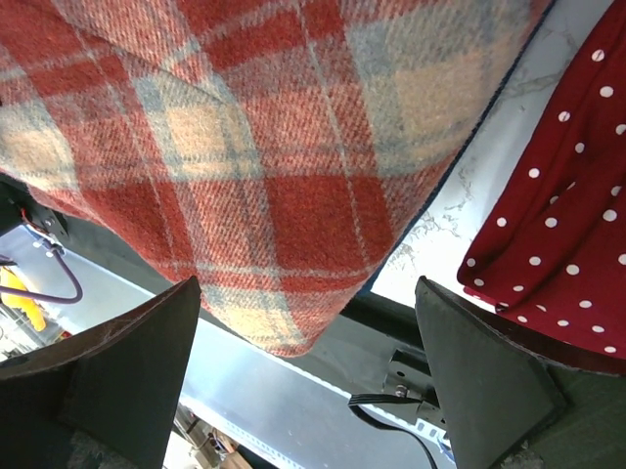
Input: Estimate, in the real 3D scene, the distance from the spot at [509, 107] to the spot at [318, 331]. (Unit: centimeters) Tell me briefly.
Output: About 12.6 centimetres, straight-line.
Input: Compare the depth of the spot at [63, 389] and the spot at [183, 240]; which is closer to the camera? Answer in a sentence.
Output: The spot at [63, 389] is closer to the camera.
Input: By how much does the camera's distance to the spot at [318, 331] exceed its distance to the spot at [418, 298] (centimeters)? Answer in a sentence.
Output: The spot at [318, 331] is 4.1 centimetres farther back.
Input: am i right that the spot at [509, 107] is further from camera than the spot at [492, 396]
Output: yes
Input: is the camera less than 6.5 centimetres away from the spot at [143, 127]
Output: no
